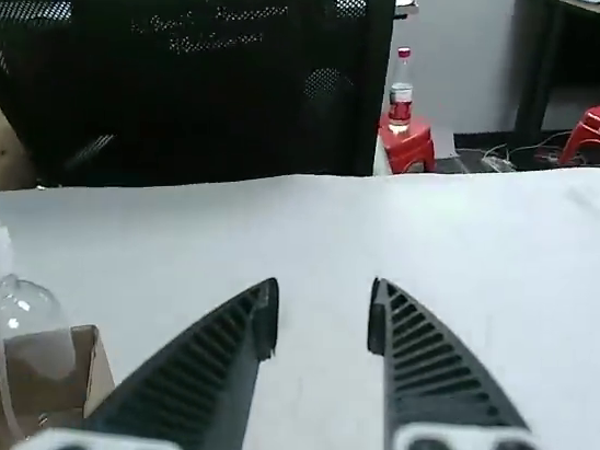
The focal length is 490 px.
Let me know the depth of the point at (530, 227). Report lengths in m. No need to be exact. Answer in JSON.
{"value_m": 0.41}
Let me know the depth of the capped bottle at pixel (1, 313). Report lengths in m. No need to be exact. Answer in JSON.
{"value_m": 0.19}
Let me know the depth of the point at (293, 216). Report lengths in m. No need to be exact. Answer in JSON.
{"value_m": 0.43}
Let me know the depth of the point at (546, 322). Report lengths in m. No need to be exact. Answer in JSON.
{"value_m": 0.31}
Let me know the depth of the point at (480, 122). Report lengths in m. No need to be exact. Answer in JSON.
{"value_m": 2.04}
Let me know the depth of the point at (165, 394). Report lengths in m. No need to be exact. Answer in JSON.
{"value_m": 0.09}
